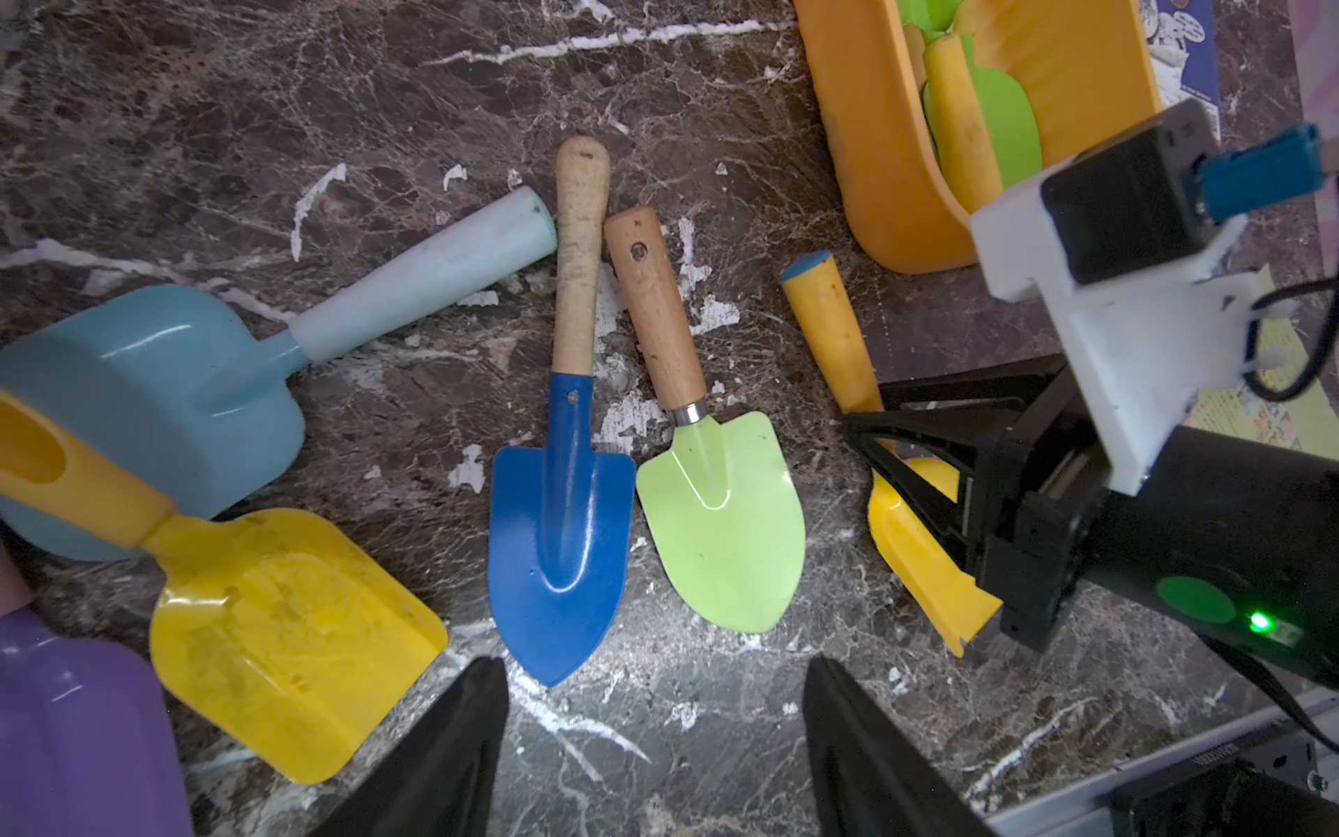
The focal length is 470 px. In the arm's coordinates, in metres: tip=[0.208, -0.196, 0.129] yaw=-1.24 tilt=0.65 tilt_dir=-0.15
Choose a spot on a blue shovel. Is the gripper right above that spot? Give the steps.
Blue shovel: at (560, 527)
Where the gripper would land: (566, 568)
Gap right in the picture: about -0.003 m
Gap up in the picture: about 0.017 m
Picture right, in the arm's axes = (cos(yaw), sin(yaw)) = (cos(-1.24), sin(-1.24)) = (0.325, -0.946)
Picture up, in the arm's axes = (-sin(yaw), cos(yaw)) = (0.946, 0.325)
Move = gap right * picture right + gap up * picture up = -0.003 * (0.325, -0.946) + 0.017 * (0.946, 0.325) = (0.015, 0.008) m
Goal = tip + move = (0.208, -0.196) + (0.015, 0.008) = (0.223, -0.188) m
Distance to move = sqrt(0.015^2 + 0.008^2) = 0.017 m
Lined up (within 0.02 m)? 0.017 < 0.02, so yes
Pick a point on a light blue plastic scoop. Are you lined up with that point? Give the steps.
Light blue plastic scoop: at (150, 373)
Where the gripper would land: (566, 568)
Gap right in the picture: about -0.144 m
Gap up in the picture: about 0.072 m
Picture right, in the arm's axes = (cos(yaw), sin(yaw)) = (cos(-1.24), sin(-1.24)) = (0.325, -0.946)
Picture up, in the arm's axes = (-sin(yaw), cos(yaw)) = (0.946, 0.325)
Move = gap right * picture right + gap up * picture up = -0.144 * (0.325, -0.946) + 0.072 * (0.946, 0.325) = (0.021, 0.160) m
Goal = tip + move = (0.208, -0.196) + (0.021, 0.160) = (0.229, -0.036) m
Distance to move = sqrt(0.021^2 + 0.160^2) = 0.161 m
Lined up (within 0.02 m)? 0.161 >= 0.02, so no
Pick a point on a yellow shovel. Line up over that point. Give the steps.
Yellow shovel: at (295, 640)
Where the gripper would land: (566, 568)
Gap right in the picture: about -0.099 m
Gap up in the picture: about -0.019 m
Picture right, in the arm's axes = (cos(yaw), sin(yaw)) = (cos(-1.24), sin(-1.24)) = (0.325, -0.946)
Picture up, in the arm's axes = (-sin(yaw), cos(yaw)) = (0.946, 0.325)
Move = gap right * picture right + gap up * picture up = -0.099 * (0.325, -0.946) + (-0.019) * (0.946, 0.325) = (-0.050, 0.087) m
Goal = tip + move = (0.208, -0.196) + (-0.050, 0.087) = (0.158, -0.109) m
Distance to move = sqrt((-0.050)^2 + 0.087^2) = 0.100 m
Lined up already (within 0.02 m)? 0.100 >= 0.02, so no
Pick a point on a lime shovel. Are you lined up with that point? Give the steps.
Lime shovel: at (713, 489)
Where the gripper would land: (566, 568)
Gap right in the picture: about 0.069 m
Gap up in the picture: about 0.030 m
Picture right, in the arm's axes = (cos(yaw), sin(yaw)) = (cos(-1.24), sin(-1.24)) = (0.325, -0.946)
Picture up, in the arm's axes = (-sin(yaw), cos(yaw)) = (0.946, 0.325)
Move = gap right * picture right + gap up * picture up = 0.069 * (0.325, -0.946) + 0.030 * (0.946, 0.325) = (0.051, -0.056) m
Goal = tip + move = (0.208, -0.196) + (0.051, -0.056) = (0.259, -0.252) m
Distance to move = sqrt(0.051^2 + (-0.056)^2) = 0.076 m
Lined up (within 0.02 m)? 0.076 >= 0.02, so no
